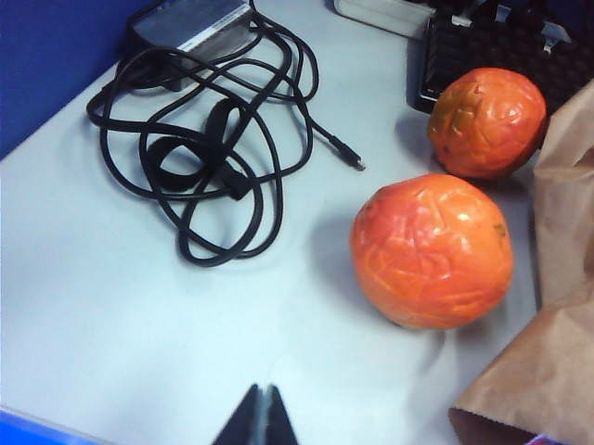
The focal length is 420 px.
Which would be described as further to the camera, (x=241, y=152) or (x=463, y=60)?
(x=463, y=60)

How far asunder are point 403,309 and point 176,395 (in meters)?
0.106

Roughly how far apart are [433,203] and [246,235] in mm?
90

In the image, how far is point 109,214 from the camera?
231mm

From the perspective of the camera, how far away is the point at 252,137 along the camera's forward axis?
0.298m

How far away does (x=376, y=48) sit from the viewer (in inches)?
16.66

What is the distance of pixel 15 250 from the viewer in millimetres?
205

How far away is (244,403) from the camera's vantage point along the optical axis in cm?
8.5

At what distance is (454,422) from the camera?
183 mm

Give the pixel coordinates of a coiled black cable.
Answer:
(214, 158)

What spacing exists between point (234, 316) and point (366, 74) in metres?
0.272

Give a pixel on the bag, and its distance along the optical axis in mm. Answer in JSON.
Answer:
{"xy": [557, 352], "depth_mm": 165}

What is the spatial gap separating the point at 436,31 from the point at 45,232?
14.18 inches

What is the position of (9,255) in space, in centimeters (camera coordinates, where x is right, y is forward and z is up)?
(-14.2, 20.3, -1.5)

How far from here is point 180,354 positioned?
191 millimetres

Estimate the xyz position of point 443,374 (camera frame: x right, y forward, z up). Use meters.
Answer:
(0.069, 0.213, -0.076)

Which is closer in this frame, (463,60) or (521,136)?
(521,136)

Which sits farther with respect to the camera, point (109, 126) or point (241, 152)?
point (241, 152)

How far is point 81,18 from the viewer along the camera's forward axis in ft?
0.860
